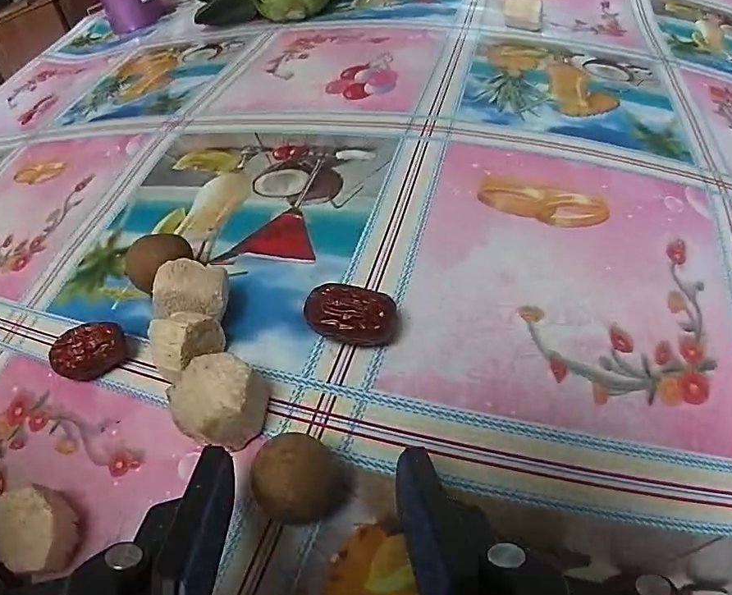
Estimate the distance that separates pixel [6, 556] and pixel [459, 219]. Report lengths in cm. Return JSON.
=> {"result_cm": 19.2}
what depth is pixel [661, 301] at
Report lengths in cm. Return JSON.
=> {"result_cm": 15.6}
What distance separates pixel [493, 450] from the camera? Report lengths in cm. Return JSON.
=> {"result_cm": 13.1}
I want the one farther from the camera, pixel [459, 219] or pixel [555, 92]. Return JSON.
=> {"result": "pixel [555, 92]"}
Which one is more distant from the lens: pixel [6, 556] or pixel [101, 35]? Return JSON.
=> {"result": "pixel [101, 35]"}
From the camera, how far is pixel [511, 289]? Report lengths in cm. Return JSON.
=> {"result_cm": 16.6}
